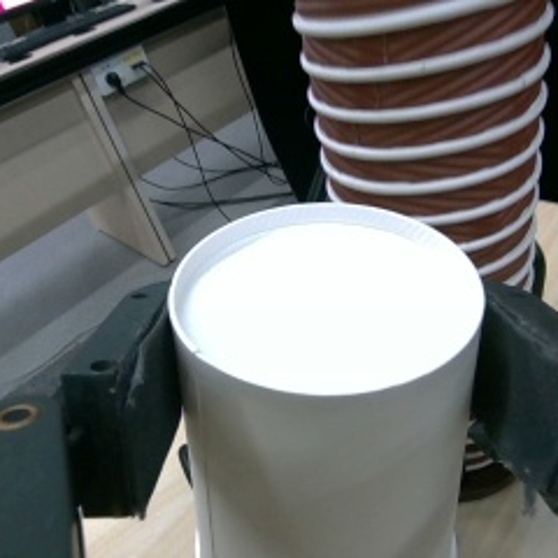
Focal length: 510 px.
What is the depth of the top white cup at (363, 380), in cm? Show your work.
Real size ≈ 4.8 cm
Edges: (182, 380), (473, 380)
Size in the image = 473 − 182 = 291 px
Depth = focal length × real size / size in the image = 510 × 4.8 / 291 = 8.4 cm
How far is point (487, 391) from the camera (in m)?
0.091
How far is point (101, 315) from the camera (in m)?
1.581
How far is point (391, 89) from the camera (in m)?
0.159
